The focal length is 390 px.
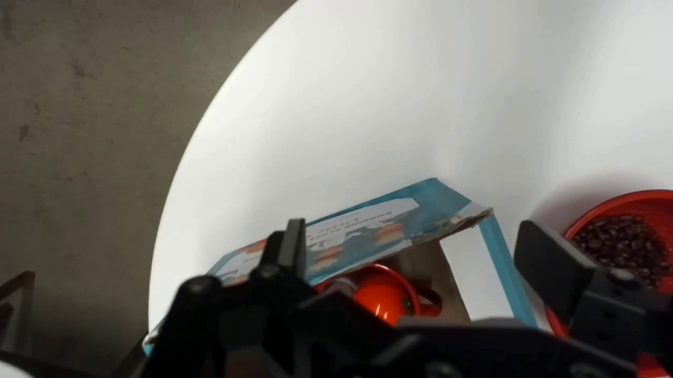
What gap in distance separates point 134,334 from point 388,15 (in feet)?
4.506

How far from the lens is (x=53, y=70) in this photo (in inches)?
46.13

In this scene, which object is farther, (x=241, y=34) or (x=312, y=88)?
(x=241, y=34)

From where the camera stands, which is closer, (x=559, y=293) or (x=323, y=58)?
(x=559, y=293)

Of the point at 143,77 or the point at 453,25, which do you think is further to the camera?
the point at 143,77

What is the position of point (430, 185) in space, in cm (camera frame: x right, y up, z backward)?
(8.7, 0.3, -35.7)

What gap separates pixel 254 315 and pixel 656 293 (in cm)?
12.1

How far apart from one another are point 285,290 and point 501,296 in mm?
168

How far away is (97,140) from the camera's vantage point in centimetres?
120.4

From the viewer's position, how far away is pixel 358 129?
0.376 meters

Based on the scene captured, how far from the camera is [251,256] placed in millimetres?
344

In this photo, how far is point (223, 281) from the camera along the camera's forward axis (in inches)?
11.97

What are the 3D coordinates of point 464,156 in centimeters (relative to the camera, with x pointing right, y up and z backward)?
(12.3, 3.1, -37.2)

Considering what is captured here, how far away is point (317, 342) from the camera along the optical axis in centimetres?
9.1

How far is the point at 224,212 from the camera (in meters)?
0.402

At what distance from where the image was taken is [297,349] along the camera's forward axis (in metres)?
0.098

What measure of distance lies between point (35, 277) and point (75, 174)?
411 mm
